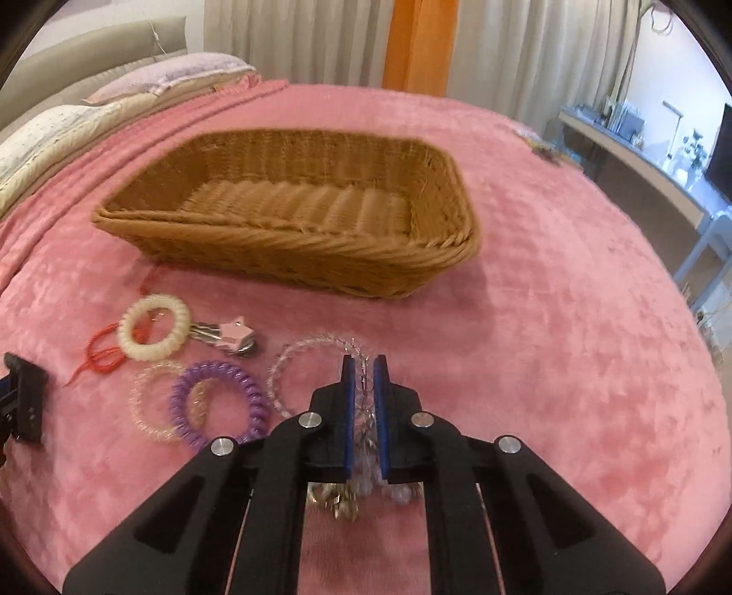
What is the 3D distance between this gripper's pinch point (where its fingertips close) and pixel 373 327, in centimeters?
4.3

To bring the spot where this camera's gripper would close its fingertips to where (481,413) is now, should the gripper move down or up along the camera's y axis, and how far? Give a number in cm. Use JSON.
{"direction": "down", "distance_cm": 2.6}

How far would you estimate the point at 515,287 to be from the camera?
203mm

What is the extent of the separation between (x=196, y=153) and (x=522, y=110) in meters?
2.038

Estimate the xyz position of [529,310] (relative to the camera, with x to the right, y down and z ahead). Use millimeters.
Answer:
(125, 9, 188)

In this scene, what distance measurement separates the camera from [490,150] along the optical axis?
0.478 meters

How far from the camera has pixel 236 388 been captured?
0.133 m

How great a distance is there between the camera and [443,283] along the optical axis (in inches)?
7.81

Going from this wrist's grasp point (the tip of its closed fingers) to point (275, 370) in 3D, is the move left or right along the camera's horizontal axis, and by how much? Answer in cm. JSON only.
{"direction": "left", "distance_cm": 4.9}

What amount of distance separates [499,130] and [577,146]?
1.458 metres

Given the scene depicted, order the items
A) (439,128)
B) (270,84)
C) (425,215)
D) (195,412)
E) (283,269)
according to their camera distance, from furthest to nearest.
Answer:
(270,84) > (439,128) > (425,215) > (283,269) > (195,412)

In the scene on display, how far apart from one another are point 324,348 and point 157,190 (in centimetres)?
22.6

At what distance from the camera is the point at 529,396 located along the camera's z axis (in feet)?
0.463

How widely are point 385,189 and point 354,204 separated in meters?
0.045

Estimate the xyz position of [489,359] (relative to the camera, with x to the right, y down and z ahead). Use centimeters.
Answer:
(7.6, 3.8, 15.8)

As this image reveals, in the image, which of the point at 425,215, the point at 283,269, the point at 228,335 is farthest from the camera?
the point at 425,215

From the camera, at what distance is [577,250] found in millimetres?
261

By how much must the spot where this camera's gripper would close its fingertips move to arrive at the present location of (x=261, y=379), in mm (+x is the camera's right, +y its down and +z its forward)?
(-56, 7, 9)

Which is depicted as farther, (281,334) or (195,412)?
(281,334)

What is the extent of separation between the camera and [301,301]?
0.578ft

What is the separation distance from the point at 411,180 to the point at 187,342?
0.238 metres

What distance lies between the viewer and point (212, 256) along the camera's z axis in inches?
6.45

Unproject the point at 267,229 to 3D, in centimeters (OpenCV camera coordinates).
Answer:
(-4.8, -3.4, 13.0)

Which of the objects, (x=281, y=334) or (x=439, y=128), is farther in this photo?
(x=439, y=128)

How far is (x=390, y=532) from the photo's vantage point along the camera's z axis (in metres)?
0.091

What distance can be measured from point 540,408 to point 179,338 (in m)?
0.221

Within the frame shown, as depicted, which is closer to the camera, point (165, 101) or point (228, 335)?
point (228, 335)
